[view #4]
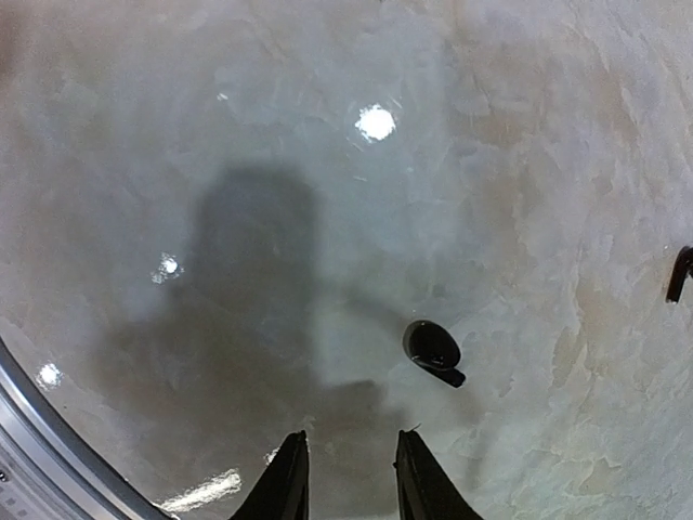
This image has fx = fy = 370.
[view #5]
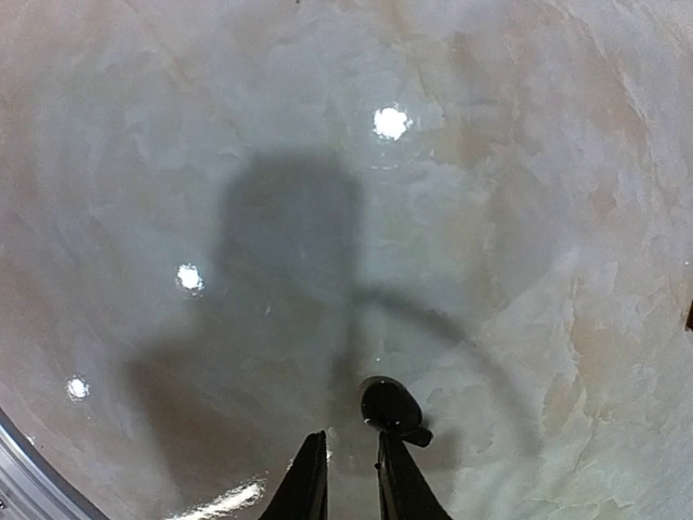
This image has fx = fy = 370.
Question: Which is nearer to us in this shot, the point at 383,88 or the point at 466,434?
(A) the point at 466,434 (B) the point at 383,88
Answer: B

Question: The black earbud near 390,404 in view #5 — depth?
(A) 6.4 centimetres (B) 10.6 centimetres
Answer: B

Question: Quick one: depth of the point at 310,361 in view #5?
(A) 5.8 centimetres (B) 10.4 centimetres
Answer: B

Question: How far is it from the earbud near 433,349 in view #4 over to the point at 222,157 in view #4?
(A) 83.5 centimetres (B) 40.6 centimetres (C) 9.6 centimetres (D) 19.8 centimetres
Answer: C

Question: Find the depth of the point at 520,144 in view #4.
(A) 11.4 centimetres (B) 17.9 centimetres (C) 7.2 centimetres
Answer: A

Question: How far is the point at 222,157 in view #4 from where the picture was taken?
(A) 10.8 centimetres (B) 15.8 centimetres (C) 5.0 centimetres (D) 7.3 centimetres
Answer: A

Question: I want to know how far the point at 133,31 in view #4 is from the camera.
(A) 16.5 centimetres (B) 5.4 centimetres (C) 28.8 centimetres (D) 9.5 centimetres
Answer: D

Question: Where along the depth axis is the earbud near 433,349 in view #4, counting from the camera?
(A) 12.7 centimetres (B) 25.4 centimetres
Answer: A

